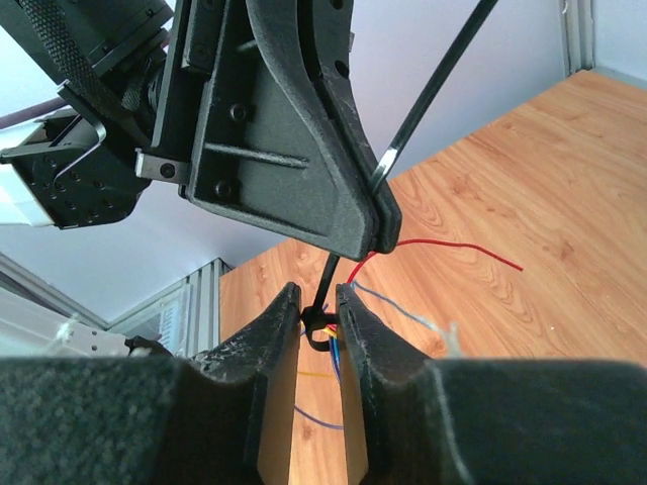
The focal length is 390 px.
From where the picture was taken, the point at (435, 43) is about 0.604m away.
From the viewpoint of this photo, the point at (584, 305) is 0.386m away.
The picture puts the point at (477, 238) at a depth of 0.503m.
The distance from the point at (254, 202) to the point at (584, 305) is 0.382m.
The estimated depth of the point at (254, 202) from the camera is 0.148m.
